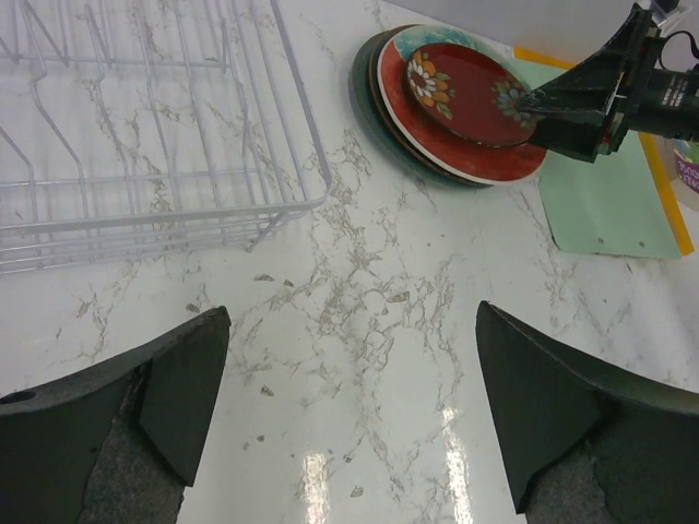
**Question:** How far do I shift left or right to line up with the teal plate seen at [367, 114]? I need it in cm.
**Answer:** I'd say 1.4cm to the right.

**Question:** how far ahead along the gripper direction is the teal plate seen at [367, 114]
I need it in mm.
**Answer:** Around 318mm to go.

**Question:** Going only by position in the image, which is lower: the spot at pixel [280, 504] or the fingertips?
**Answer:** The spot at pixel [280, 504] is lower in the image.

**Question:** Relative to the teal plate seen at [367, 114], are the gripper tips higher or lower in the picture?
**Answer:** The gripper tips are lower in the picture.

